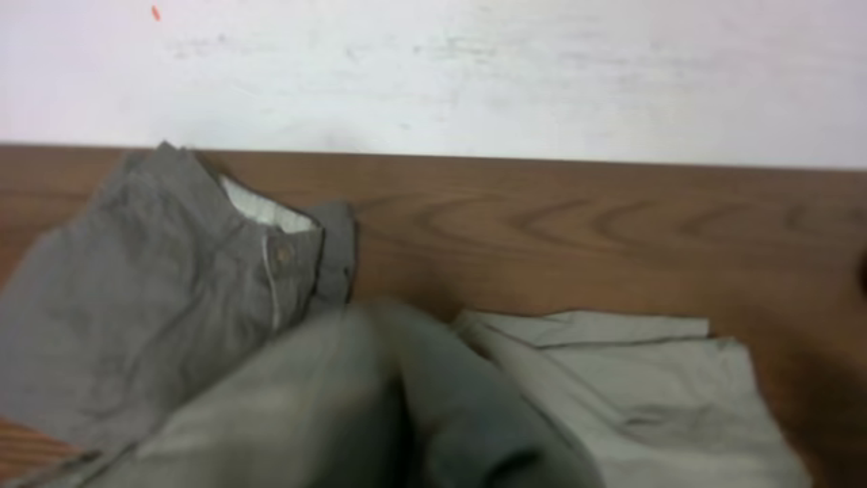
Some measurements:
Which way should the gripper move sideways to line up with the darker grey garment seen at x=155, y=289, left or right? Left.
In this image, would the white garment seen at x=642, y=385 be right or left of the darker grey garment seen at x=155, y=289? Right.
quick one: in the image, would the white garment seen at x=642, y=385 go down or up to get to the darker grey garment seen at x=155, y=289? Up.
